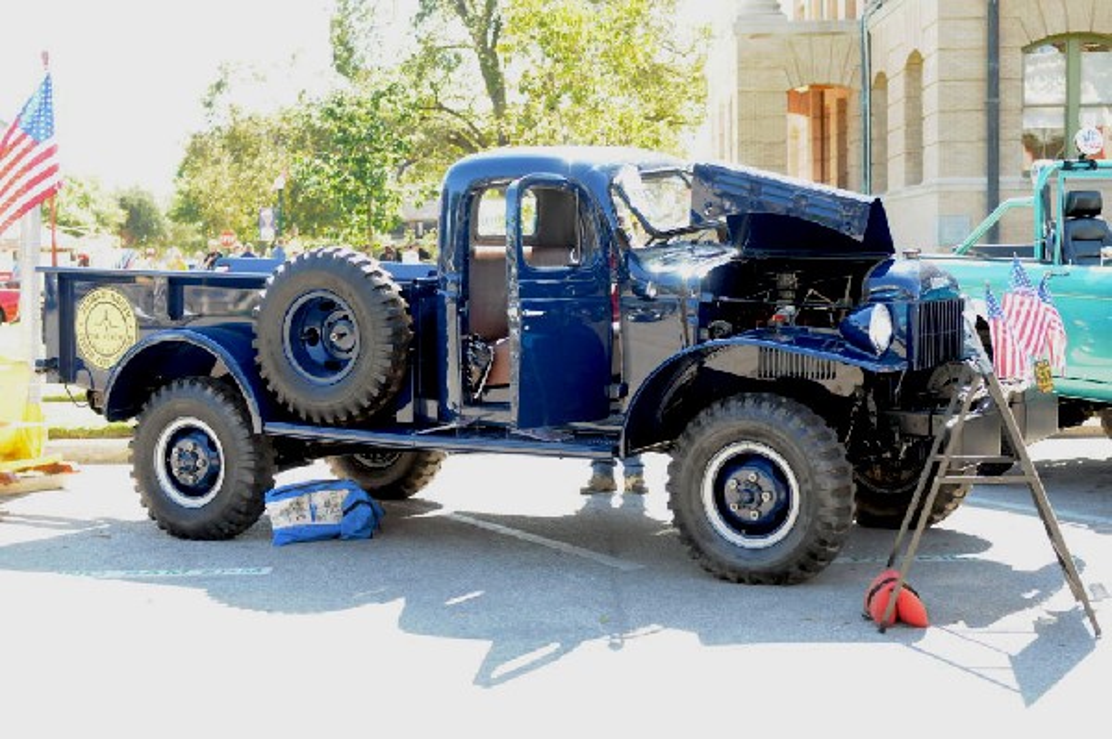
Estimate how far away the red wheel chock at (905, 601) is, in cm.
658.2
